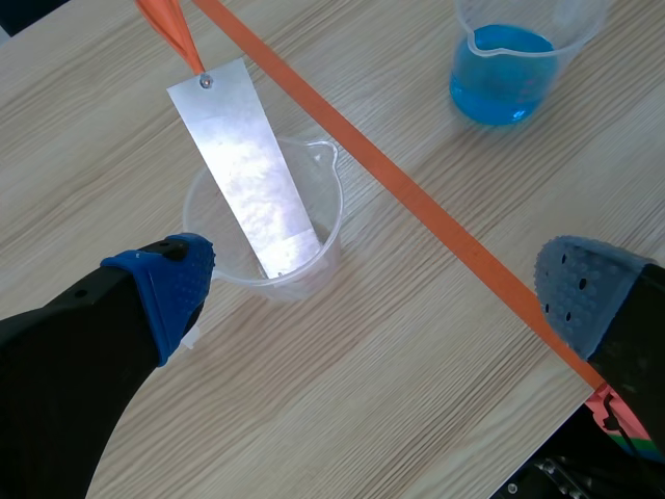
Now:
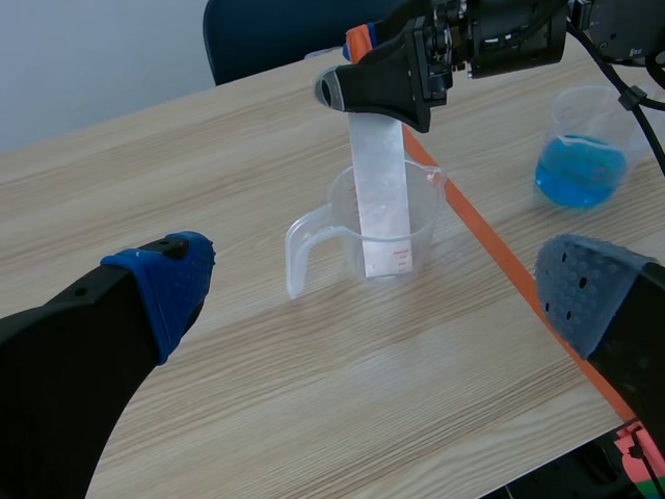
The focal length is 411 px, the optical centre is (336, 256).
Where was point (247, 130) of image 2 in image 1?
[69, 107]
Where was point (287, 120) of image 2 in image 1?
[118, 78]
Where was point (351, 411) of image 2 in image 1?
[299, 467]
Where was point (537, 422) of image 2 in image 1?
[506, 418]
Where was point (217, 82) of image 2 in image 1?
[11, 30]
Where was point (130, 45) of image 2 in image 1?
out of view
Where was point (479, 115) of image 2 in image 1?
[365, 14]
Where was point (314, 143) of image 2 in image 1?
[163, 107]
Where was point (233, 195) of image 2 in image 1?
[77, 213]
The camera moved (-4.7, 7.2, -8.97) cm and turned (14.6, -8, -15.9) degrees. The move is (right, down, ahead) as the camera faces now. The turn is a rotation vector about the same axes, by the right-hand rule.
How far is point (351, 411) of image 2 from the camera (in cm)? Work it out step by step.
Match in image 1: (299, 467)
Lens distortion: small
With the camera's turn undone = (299, 467) rotated by (-14.6, 8, 15.9) degrees = (272, 602)
Shift in y = 602 - 411 = 191 px
Pixels from centre = 602 - 256 = 346 px
Depth = (focal length * move down - pixels from centre * move ahead) / shift = (411 * 7.2 - 346 * (-8.97)) / 191 = (2959.2 - (-3103.62)) / 191 = 6062.82 / 191 = 31.7 cm
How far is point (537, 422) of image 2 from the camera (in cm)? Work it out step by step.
Match in image 1: (506, 418)
Lens distortion: small
With the camera's turn undone = (506, 418) rotated by (-14.6, 8, 15.9) degrees = (533, 636)
Shift in y = 636 - 422 = 214 px
Pixels from centre = 636 - 256 = 380 px
Depth = (focal length * move down - pixels from centre * move ahead) / shift = (411 * 7.2 - 380 * (-8.97)) / 214 = (2959.2 - (-3408.6)) / 214 = 6367.8 / 214 = 29.8 cm
